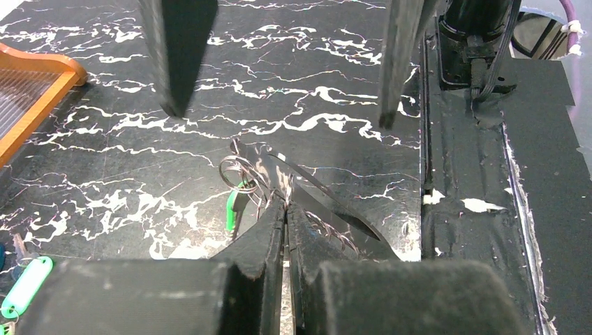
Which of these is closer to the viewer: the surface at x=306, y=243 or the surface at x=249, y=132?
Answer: the surface at x=306, y=243
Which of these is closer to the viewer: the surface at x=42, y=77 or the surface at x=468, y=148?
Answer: the surface at x=468, y=148
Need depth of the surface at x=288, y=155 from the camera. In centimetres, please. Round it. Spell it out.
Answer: twenty-nine centimetres
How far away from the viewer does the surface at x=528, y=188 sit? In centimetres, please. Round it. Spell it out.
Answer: twenty-four centimetres
